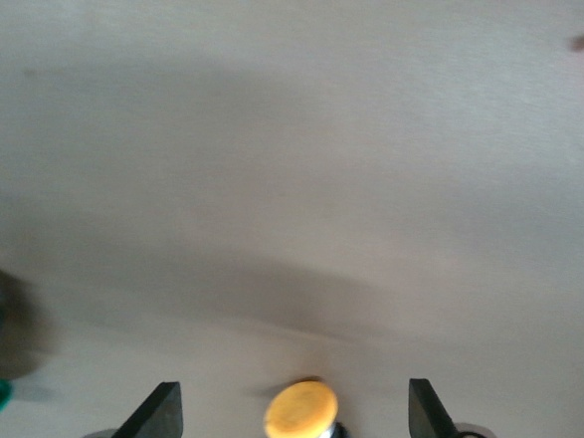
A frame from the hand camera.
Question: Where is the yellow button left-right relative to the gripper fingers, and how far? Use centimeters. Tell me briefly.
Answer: Roughly 0.1 cm to the right.

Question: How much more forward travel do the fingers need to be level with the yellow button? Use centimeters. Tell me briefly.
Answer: Roughly 3.3 cm.

